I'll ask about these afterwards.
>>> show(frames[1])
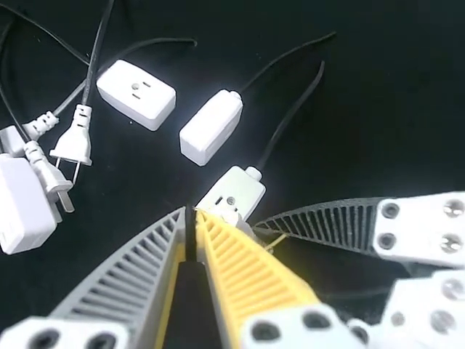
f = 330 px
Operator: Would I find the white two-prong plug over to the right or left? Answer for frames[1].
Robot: left
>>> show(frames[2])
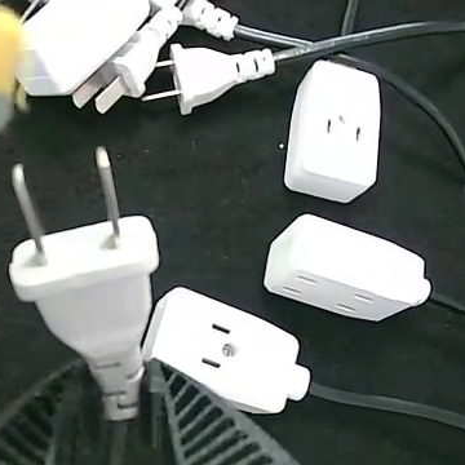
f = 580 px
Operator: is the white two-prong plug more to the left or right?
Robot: left
